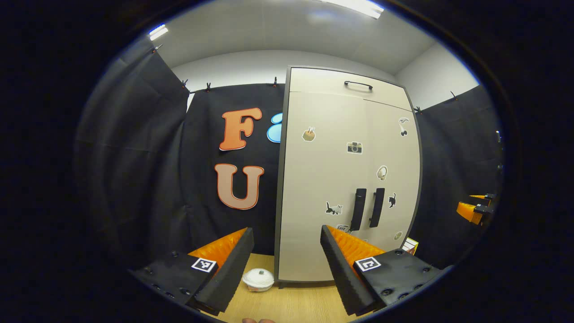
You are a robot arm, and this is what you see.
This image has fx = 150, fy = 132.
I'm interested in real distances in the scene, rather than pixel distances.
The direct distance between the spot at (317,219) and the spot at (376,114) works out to 455mm.
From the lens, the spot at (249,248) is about 117mm away.
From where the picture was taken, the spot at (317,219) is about 394mm away.
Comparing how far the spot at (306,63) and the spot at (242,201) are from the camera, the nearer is the spot at (242,201).
